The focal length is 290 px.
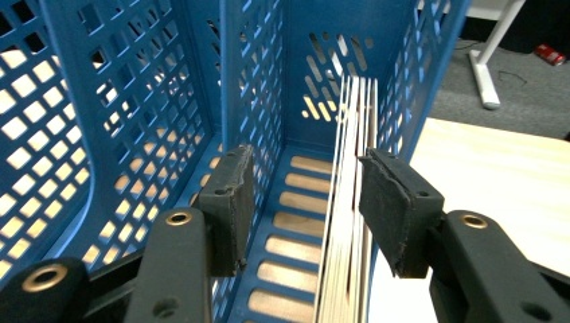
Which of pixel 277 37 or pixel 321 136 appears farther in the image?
pixel 321 136

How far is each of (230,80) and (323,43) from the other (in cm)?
12.1

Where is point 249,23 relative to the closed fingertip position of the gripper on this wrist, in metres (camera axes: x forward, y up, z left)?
(0.026, 0.072, 0.026)

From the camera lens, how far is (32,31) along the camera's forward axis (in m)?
0.201

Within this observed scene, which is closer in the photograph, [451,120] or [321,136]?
[321,136]

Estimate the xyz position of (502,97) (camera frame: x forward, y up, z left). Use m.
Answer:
(1.353, 0.297, -1.015)

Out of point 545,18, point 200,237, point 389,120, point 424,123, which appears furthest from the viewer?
point 545,18

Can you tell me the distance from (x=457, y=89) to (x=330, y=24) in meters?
1.440

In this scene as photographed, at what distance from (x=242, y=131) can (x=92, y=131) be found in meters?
0.084

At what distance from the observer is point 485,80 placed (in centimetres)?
137.0

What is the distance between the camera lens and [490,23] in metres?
1.537

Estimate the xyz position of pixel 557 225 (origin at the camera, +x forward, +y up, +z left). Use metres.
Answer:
(0.268, -0.059, -0.252)

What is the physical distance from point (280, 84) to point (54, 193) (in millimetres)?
205

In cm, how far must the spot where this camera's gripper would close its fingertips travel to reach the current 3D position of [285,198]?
17.3

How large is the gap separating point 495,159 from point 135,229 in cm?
36.1

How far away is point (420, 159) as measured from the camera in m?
0.315

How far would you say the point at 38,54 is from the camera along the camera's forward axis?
206 mm

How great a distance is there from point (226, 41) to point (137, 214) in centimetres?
21.0

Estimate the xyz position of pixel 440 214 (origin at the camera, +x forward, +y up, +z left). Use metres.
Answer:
(0.073, -0.013, -0.039)

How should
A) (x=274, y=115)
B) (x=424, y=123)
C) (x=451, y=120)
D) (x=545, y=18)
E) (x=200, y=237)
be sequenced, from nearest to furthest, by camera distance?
(x=200, y=237) → (x=424, y=123) → (x=274, y=115) → (x=451, y=120) → (x=545, y=18)

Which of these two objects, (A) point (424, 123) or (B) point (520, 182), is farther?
(B) point (520, 182)

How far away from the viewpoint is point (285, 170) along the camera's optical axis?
0.301 metres

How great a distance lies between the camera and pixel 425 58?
0.128 meters

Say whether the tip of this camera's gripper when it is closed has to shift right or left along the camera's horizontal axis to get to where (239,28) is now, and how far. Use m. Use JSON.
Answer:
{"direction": "left", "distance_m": 0.028}

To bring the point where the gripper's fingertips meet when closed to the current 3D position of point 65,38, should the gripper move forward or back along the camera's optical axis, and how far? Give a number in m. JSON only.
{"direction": "forward", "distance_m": 0.023}

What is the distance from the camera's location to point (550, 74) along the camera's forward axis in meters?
1.476

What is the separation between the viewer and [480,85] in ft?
4.437
